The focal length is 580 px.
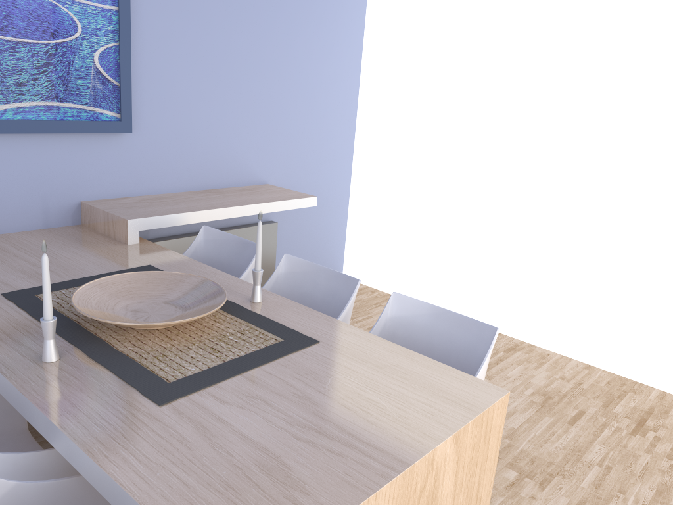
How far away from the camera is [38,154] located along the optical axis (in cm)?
279

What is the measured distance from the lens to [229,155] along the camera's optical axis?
365 cm

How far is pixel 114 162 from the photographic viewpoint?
3.09m

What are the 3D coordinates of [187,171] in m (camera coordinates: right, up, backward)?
(-0.88, 0.48, -3.45)

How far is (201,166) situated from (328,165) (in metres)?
1.15

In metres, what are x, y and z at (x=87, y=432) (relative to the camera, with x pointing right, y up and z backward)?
(-0.57, -0.41, -1.32)

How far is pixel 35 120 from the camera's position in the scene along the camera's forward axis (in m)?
2.67

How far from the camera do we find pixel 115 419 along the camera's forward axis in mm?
1383

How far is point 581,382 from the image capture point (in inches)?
132

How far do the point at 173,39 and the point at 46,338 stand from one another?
2100 millimetres

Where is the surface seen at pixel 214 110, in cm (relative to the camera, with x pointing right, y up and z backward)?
(-73, 85, -349)

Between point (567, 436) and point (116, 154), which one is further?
point (116, 154)

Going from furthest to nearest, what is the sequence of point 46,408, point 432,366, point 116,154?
point 116,154 → point 432,366 → point 46,408

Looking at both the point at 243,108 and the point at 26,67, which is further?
the point at 243,108

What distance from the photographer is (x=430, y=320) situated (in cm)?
216

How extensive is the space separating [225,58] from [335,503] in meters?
2.90

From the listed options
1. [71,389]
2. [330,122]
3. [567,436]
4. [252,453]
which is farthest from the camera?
[330,122]

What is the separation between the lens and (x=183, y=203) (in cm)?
316

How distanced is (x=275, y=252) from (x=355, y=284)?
1807 mm

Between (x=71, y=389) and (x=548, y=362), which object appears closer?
(x=71, y=389)

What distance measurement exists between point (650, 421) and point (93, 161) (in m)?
3.16

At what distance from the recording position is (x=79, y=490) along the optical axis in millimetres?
1371

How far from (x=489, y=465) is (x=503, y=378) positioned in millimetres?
1706
